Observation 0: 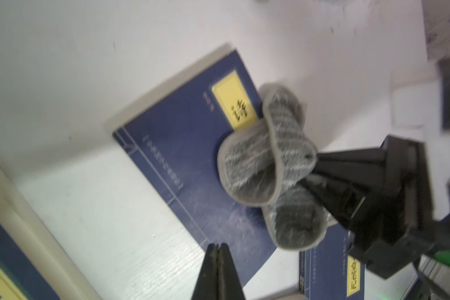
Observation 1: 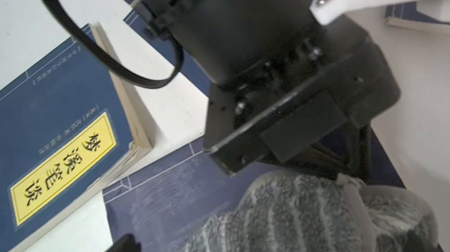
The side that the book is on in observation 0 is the left.
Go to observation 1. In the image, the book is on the left.
